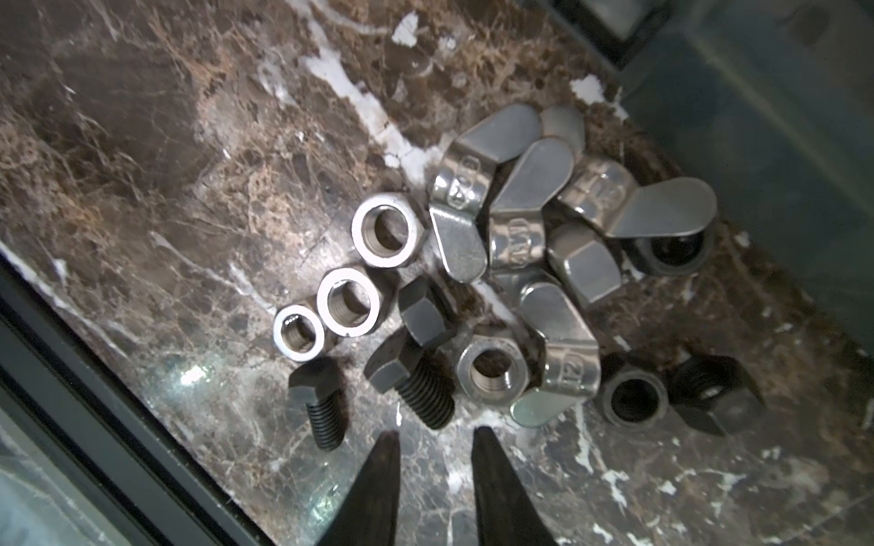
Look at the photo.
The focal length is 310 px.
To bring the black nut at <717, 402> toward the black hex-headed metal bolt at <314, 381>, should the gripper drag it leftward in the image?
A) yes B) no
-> A
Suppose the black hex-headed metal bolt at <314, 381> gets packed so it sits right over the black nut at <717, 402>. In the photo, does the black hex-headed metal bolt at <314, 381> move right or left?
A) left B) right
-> B
